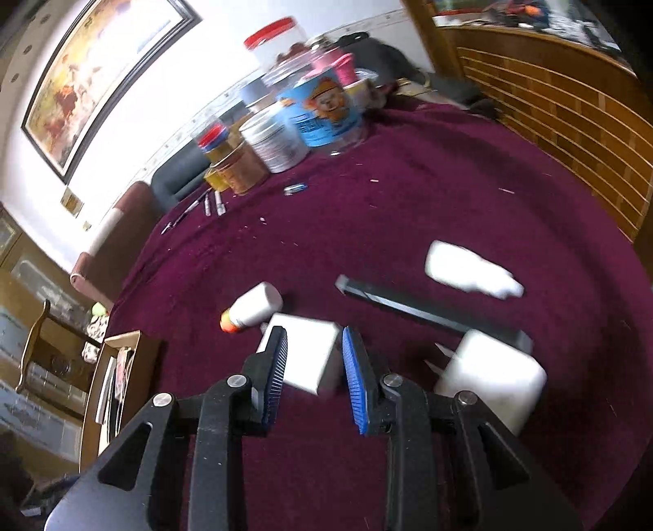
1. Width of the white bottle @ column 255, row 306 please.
approx. 3.1 cm
